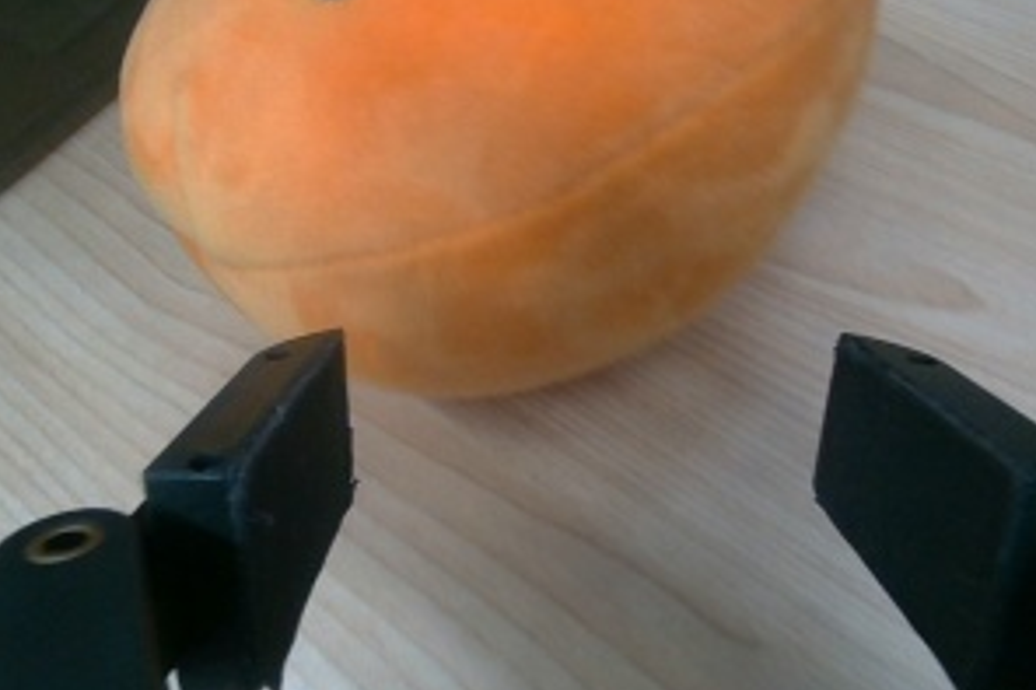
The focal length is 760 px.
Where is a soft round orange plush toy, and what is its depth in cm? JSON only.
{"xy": [481, 131], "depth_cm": 10.1}
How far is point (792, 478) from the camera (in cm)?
16.1
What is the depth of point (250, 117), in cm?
10.6
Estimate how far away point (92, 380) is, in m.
0.19
